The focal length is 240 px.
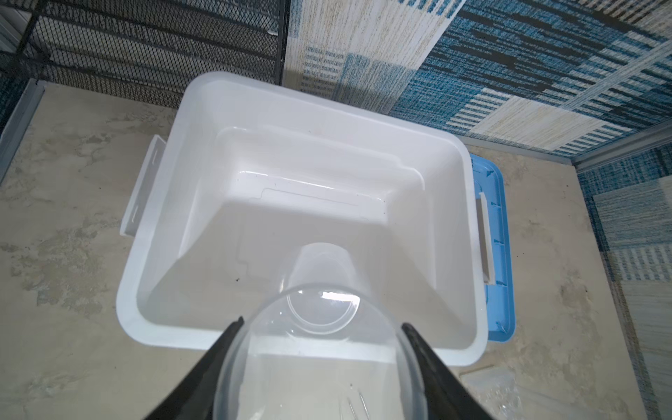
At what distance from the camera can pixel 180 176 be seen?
0.735 ft

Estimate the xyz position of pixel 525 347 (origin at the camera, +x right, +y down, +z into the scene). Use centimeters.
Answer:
(37.2, 24.7, 43.0)

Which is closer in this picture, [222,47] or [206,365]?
[206,365]

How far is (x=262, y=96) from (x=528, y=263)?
1.919 ft

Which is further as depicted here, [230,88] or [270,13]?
[270,13]

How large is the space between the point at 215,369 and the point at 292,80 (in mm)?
456

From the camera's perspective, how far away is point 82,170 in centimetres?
34.2

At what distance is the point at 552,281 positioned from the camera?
1.589 feet

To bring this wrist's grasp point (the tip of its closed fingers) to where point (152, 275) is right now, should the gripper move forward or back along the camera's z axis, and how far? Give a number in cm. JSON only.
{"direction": "forward", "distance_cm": 10.0}

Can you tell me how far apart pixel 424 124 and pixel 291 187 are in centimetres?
35.5

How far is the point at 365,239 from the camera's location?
1.342 feet

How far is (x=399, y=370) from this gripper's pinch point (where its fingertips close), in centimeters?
3.4

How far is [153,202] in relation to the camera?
19.6cm

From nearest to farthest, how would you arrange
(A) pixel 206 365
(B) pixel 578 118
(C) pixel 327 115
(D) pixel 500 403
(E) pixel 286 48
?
(A) pixel 206 365 → (C) pixel 327 115 → (E) pixel 286 48 → (D) pixel 500 403 → (B) pixel 578 118

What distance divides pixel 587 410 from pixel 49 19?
1031mm

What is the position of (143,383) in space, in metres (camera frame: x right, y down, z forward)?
(-0.223, 0.212, 0.294)

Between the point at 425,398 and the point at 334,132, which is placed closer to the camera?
the point at 425,398

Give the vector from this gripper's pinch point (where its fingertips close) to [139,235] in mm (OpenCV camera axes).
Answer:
(-144, -26, 92)

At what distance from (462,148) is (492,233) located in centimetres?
28.0

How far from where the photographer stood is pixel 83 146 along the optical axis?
351 mm

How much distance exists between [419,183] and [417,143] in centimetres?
6.9

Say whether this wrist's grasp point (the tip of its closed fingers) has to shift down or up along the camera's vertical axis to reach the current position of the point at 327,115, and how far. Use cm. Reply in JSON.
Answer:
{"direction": "up", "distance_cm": 14.6}

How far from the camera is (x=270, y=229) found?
0.374 m

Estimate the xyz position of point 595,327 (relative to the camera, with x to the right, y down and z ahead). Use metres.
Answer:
(0.554, 0.237, 0.478)

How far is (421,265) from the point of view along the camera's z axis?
0.321 metres

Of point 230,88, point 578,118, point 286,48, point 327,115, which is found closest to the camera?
point 230,88

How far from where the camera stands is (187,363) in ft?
1.014
